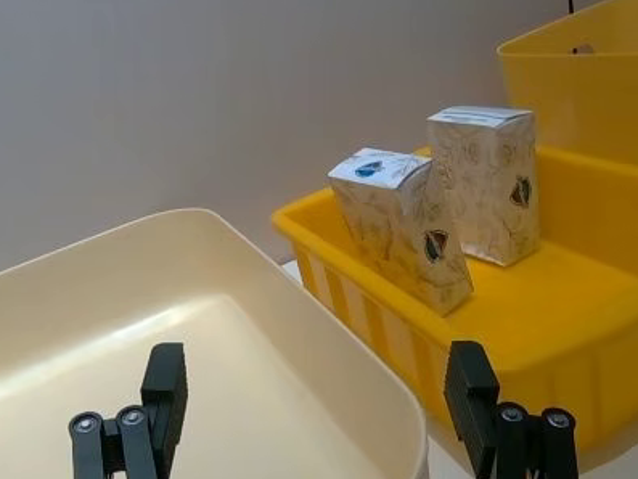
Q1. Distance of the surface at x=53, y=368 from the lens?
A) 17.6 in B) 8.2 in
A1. A

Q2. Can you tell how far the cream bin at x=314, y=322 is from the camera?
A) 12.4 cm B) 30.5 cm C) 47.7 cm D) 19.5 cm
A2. B

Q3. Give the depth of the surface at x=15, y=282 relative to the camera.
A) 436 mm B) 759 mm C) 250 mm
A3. A

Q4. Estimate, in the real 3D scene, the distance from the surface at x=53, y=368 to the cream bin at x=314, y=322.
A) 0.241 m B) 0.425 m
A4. A

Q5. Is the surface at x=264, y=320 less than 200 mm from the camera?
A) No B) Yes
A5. A

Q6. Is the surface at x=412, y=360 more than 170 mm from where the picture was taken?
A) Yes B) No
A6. A

